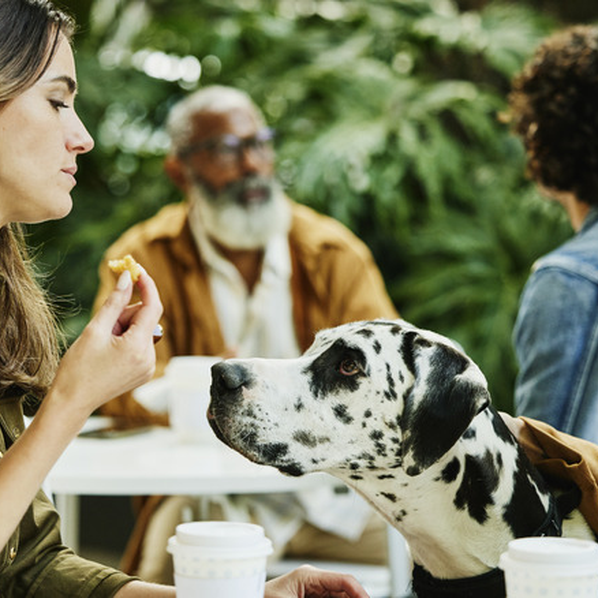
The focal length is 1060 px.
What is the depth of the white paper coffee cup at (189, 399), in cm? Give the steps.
Opposite edges: (193, 356), (189, 442)
Actual size ≈ 24.2 cm
Apparent size = √((193 - 189)² + (442 - 356)²) = 86 px
Distance from the camera = focal length × actual size / apparent size = 1060 × 24.2 / 86 = 298.3 cm
